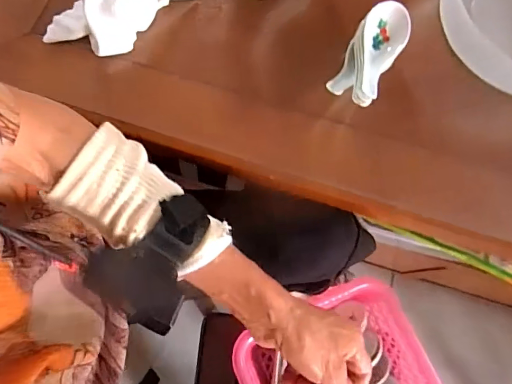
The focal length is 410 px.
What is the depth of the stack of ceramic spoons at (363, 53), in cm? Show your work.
Edges: (405, 6), (352, 101)
Actual size ≈ 11.1 cm
Size in the image = √((405 - 352)² + (101 - 6)²) = 109 px
Depth = focal length · actual size / size in the image = 410 · 11.1 / 109 = 41.8 cm
